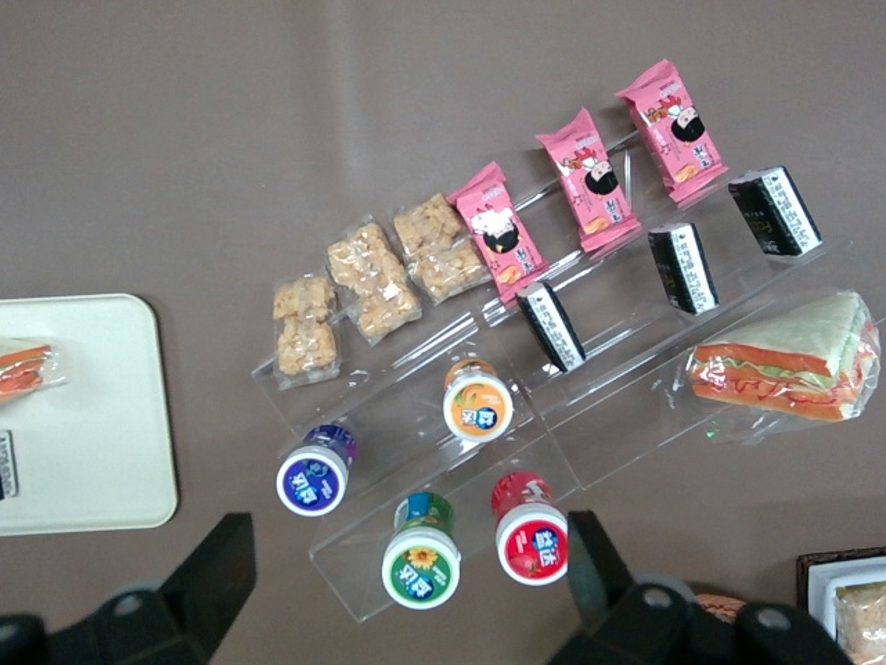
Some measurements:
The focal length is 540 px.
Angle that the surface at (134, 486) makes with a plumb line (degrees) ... 89
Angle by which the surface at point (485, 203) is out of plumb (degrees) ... 83
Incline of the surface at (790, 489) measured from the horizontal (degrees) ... 0
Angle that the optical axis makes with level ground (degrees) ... 83
